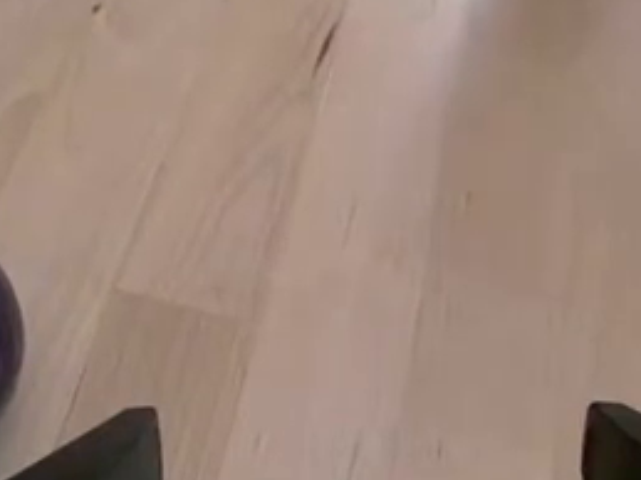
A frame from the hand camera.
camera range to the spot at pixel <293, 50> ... 12 inches
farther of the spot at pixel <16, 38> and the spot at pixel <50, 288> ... The spot at pixel <16, 38>
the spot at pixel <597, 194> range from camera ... 12 inches
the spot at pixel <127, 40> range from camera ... 12 inches
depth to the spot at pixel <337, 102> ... 12 inches
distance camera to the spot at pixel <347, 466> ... 9 inches
